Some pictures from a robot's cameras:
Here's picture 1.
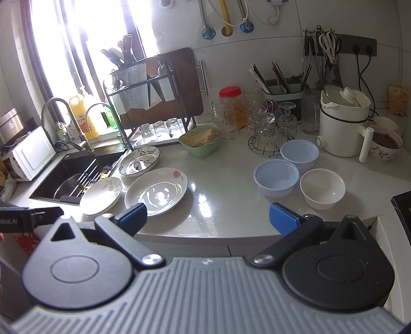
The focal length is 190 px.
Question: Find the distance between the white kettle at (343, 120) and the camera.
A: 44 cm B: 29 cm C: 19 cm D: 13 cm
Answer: A

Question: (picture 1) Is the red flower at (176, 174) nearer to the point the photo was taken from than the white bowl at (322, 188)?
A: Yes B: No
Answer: B

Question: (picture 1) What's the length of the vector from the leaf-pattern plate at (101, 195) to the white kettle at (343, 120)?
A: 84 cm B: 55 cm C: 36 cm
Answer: A

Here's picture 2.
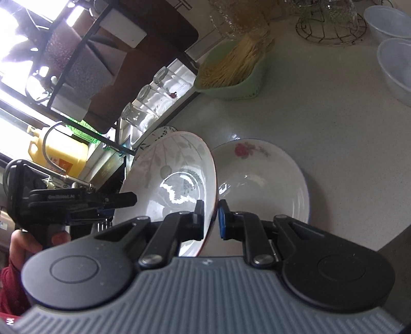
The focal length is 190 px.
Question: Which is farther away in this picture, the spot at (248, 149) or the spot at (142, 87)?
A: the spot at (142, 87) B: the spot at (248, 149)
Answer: A

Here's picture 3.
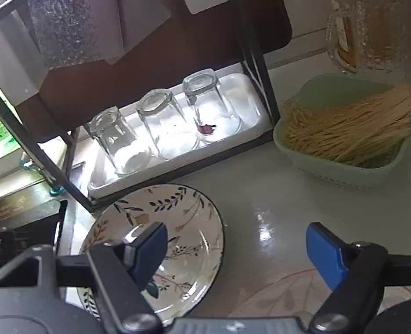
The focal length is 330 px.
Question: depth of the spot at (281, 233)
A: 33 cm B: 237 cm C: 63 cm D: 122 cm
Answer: A

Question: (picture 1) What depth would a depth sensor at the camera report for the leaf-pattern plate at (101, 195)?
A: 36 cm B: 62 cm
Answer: B

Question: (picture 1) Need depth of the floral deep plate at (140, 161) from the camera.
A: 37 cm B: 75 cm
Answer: B

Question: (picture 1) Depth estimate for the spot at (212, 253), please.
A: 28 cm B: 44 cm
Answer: B

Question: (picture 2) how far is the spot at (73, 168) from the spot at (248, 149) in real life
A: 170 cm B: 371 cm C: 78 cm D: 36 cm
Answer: C

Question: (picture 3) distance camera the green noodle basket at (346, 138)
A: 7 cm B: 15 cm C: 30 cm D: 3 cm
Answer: C

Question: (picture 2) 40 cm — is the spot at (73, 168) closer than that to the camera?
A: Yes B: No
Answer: B

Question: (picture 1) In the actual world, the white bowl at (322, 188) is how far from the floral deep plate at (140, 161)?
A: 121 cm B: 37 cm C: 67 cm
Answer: C

